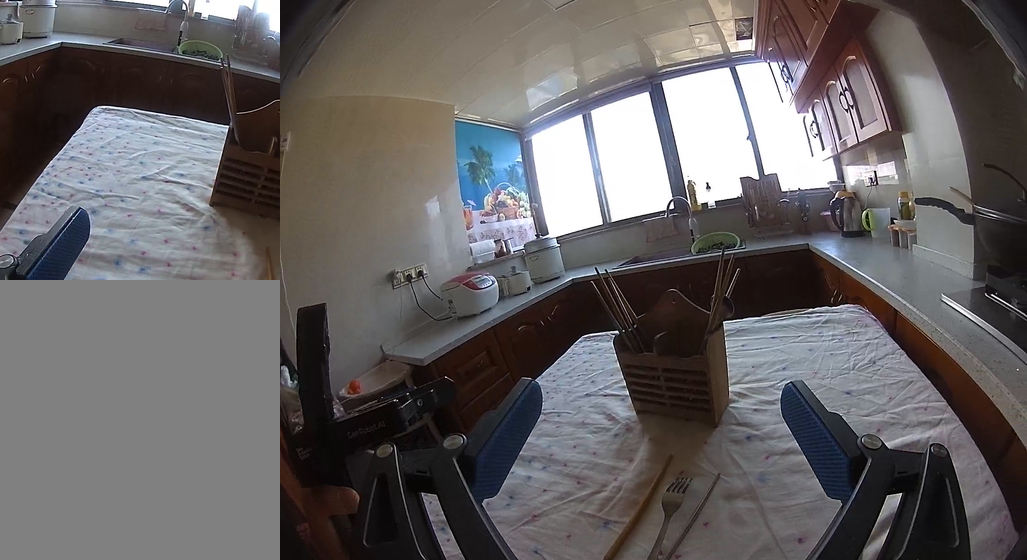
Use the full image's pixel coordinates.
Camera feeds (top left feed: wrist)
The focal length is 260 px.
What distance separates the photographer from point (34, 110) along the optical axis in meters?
1.44

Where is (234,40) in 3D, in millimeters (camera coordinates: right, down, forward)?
(652, -720, 1666)

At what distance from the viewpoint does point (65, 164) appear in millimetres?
473

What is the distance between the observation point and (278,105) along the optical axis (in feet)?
1.21

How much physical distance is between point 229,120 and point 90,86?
90.4cm

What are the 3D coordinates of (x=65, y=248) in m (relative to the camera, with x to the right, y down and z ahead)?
(-0.030, 0.041, 0.092)

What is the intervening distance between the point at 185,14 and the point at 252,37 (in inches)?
21.77

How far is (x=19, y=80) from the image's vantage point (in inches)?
47.69

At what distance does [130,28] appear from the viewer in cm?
194.3

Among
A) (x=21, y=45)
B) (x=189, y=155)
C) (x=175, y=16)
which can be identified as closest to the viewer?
(x=189, y=155)

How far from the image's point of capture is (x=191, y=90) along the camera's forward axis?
59.74 inches

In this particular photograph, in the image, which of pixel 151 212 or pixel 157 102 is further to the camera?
pixel 157 102

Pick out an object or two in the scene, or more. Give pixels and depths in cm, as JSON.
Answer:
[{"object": "slatted holder", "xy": [263, 181], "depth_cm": 35.9}, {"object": "table", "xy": [139, 193], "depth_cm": 42.3}]

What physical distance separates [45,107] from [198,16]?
4.263ft

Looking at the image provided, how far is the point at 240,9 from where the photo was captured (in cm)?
165.2

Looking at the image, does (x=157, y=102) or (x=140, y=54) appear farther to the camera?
(x=157, y=102)

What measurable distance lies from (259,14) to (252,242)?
1.85 meters

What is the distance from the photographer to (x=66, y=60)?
1.57 metres
